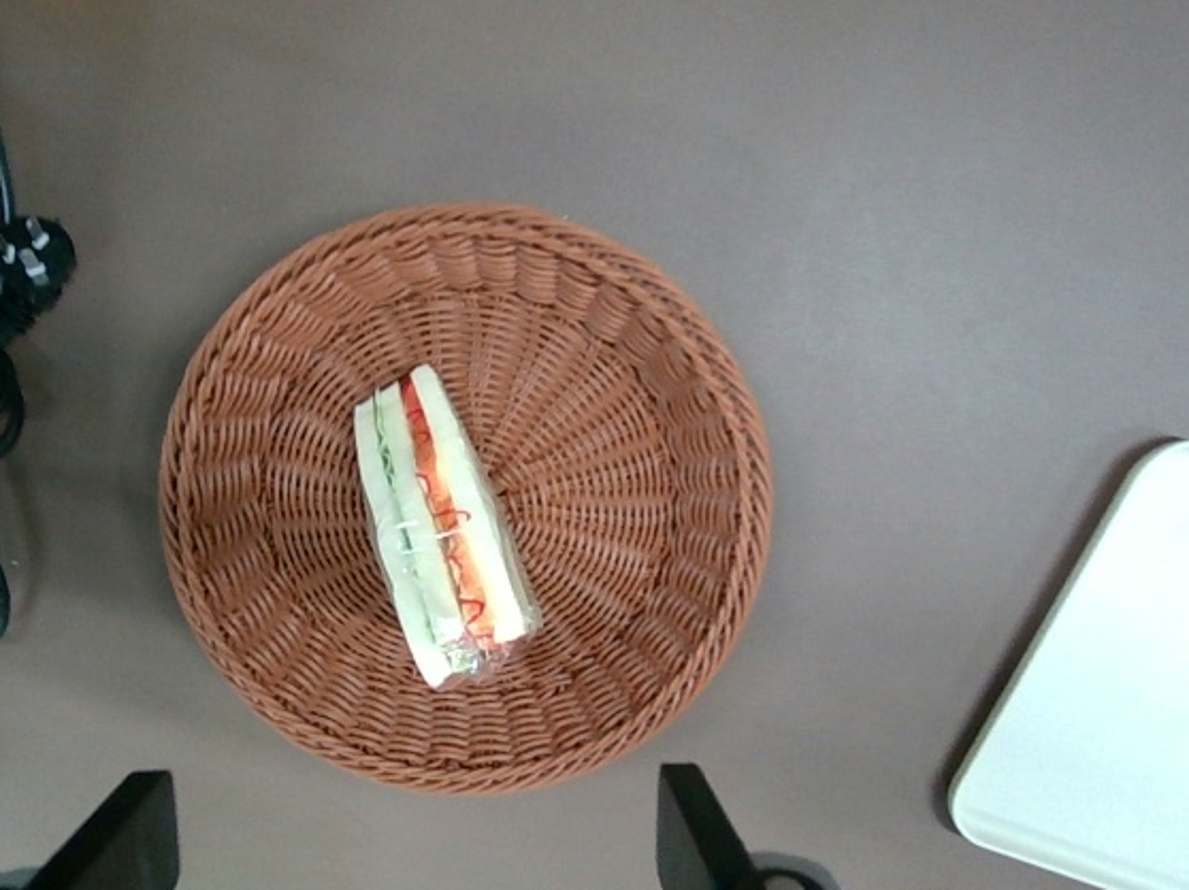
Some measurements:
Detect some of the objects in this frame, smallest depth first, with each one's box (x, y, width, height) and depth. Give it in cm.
- wrapped sandwich: [354, 364, 185, 324]; 33.9 cm
- brown wicker basket: [162, 204, 609, 588]; 42.6 cm

